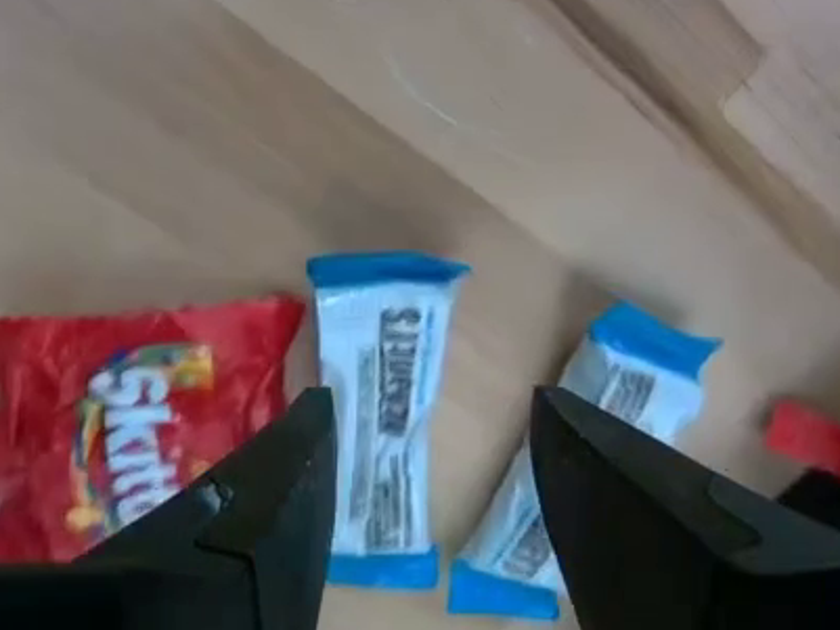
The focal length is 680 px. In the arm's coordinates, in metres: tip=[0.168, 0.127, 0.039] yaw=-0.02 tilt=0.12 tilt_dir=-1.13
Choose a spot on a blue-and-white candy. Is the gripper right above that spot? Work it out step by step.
Blue-and-white candy: pixel (382, 421)
Going straight down, the gripper lands at: (428, 313)
Error right in the image ~ -0.009 m
Error up in the image ~ -0.026 m
Image right, in the arm's axes = (cos(yaw), sin(yaw)) = (cos(-0.02), sin(-0.02)) = (1.000, -0.020)
Image up, in the arm's axes = (-sin(yaw), cos(yaw)) = (0.020, 1.000)
Move = error right * image right + error up * image up = -0.009 * (1.000, -0.020) + (-0.026) * (0.020, 1.000) = (-0.010, -0.026) m
Target = tip + move = (0.168, 0.127) + (-0.010, -0.026) = (0.158, 0.101) m
Distance to move = sqrt((-0.010)**2 + (-0.026)**2) = 0.028 m
Lined up (within 0.02 m)? 0.028 >= 0.02, so no
